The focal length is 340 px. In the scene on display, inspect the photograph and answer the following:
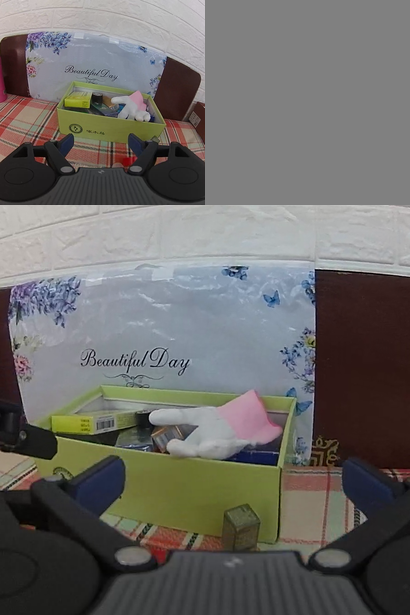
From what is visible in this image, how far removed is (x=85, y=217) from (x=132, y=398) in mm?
277

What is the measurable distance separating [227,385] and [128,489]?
17.9 cm

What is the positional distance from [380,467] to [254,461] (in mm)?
199

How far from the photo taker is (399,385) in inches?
13.95

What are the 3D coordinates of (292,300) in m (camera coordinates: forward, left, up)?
(0.360, -0.098, 0.122)

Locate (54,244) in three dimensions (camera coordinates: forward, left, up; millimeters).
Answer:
(450, 241, 250)

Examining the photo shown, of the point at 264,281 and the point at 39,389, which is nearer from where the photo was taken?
the point at 264,281

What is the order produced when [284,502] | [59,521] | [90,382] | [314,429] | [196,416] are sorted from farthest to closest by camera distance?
[90,382] > [314,429] > [196,416] > [284,502] > [59,521]

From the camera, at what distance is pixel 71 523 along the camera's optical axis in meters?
0.070

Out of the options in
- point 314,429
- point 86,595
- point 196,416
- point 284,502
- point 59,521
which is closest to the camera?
point 86,595

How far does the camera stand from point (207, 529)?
1.013 feet

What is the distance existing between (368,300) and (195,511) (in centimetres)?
28.8

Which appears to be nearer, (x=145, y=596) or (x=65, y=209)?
(x=145, y=596)

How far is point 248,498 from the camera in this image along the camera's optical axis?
277mm

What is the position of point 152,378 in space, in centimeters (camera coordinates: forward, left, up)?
(44.7, 6.9, 4.1)

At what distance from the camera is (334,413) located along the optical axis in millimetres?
391

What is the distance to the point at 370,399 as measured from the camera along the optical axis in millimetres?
371

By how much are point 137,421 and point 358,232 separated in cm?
35.9

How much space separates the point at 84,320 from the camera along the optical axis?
0.449 metres

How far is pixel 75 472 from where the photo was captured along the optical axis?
1.099ft

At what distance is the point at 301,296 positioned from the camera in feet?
1.164

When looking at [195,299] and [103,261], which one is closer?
[195,299]

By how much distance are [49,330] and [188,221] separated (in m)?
0.263
